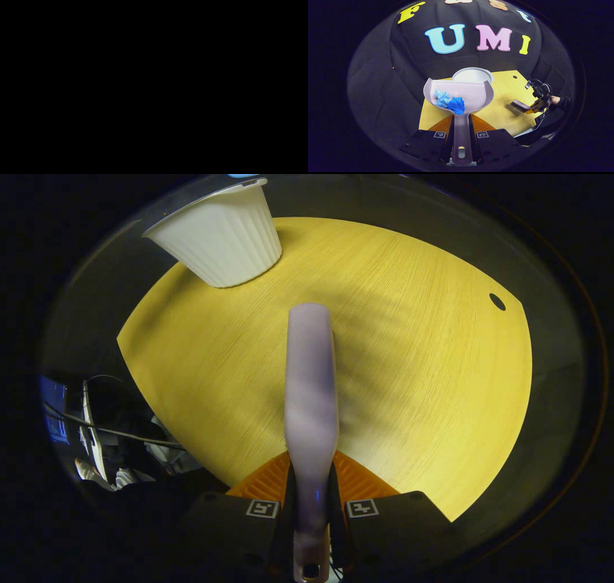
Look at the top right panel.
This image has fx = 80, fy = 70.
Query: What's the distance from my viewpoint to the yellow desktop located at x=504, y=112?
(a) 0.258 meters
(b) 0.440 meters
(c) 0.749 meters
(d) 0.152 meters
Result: b
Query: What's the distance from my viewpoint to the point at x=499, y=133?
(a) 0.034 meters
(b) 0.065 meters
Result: b
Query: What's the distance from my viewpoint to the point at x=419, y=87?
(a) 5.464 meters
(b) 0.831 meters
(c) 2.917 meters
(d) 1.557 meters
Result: b
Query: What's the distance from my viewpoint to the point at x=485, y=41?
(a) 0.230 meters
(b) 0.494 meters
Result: b
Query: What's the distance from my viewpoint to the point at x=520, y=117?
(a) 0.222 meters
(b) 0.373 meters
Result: b
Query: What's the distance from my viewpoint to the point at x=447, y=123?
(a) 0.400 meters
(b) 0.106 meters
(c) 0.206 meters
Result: b
